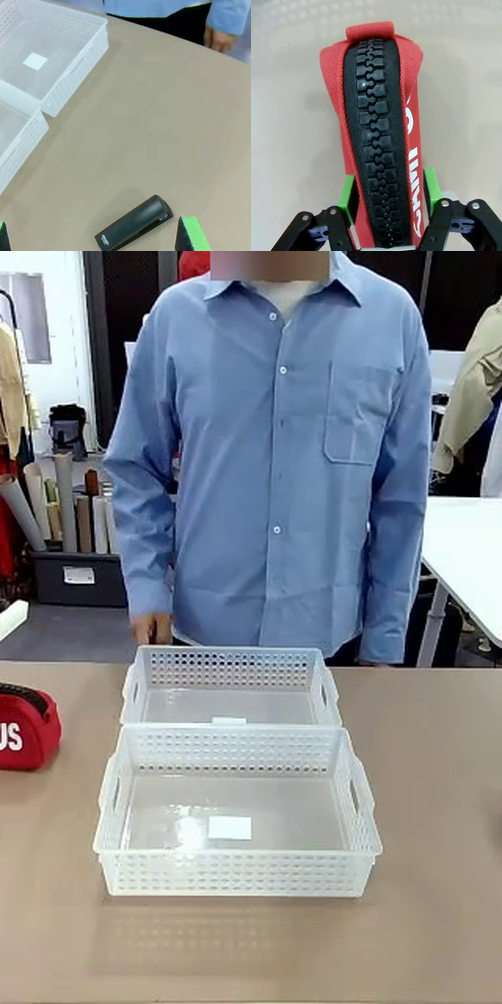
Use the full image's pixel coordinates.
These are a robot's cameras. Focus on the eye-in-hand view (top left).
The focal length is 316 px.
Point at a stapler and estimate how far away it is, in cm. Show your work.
Position in the image: (134, 223)
Edges: (99, 246), (167, 204)
Span in pixels = sqrt((167 - 99)^2 + (246 - 204)^2) = 80 px
Physical span ≈ 11.5 cm
Depth = focal length * physical span / span in pixels = 316 * 11.5 / 80 = 45.4 cm
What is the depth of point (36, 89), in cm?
63.9
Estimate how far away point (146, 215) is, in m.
0.422
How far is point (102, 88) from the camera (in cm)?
60.1
